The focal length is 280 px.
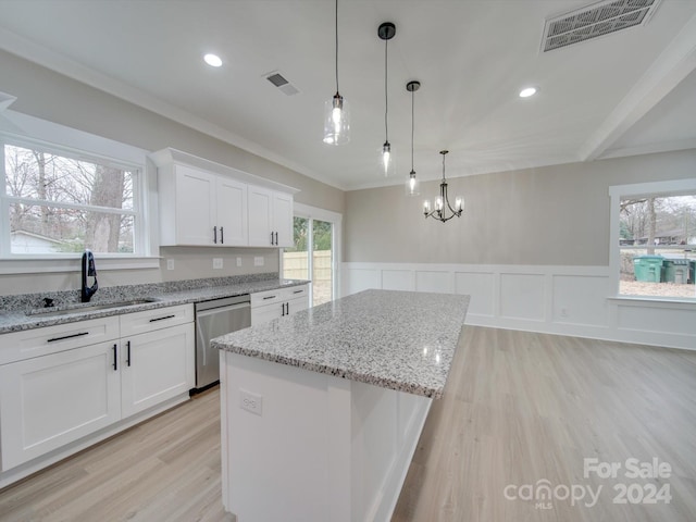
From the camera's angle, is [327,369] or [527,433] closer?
[327,369]

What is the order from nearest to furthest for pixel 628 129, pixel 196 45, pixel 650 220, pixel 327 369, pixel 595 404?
pixel 327 369
pixel 196 45
pixel 595 404
pixel 628 129
pixel 650 220

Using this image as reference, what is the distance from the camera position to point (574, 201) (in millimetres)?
4113

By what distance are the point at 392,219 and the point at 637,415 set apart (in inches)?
163

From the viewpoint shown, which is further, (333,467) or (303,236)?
(303,236)

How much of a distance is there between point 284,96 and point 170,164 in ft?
4.09

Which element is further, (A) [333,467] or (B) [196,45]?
(B) [196,45]

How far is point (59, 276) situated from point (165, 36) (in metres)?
1.92

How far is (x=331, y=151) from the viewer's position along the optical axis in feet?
13.0

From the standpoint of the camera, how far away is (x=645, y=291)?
384 centimetres

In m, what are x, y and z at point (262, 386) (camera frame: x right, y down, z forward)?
(-0.36, 0.53, 1.17)

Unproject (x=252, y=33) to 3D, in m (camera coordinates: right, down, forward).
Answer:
(-0.64, -1.54, 1.86)

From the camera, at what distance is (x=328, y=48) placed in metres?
1.98

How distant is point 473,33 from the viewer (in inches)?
72.0

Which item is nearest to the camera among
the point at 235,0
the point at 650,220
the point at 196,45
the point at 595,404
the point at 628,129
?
the point at 235,0

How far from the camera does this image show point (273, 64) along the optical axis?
2.16 m

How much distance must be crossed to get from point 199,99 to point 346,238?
12.2 ft

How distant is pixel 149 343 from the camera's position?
2.12 m

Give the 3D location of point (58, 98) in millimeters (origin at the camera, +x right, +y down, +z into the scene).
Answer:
(-2206, -1238, 2098)

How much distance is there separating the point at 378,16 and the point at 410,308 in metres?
1.90

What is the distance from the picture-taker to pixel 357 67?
2176mm

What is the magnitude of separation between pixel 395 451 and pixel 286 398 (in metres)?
0.75

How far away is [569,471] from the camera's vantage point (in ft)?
5.46
